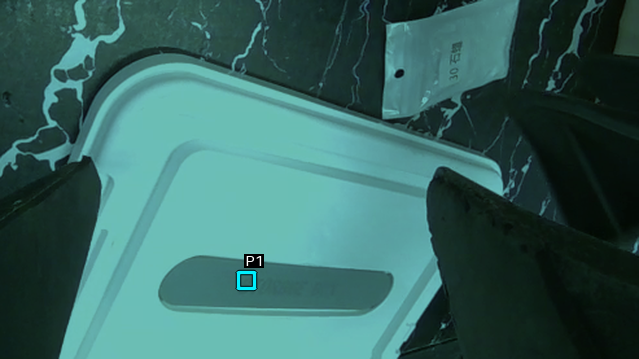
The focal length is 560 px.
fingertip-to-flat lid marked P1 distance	17.5 cm
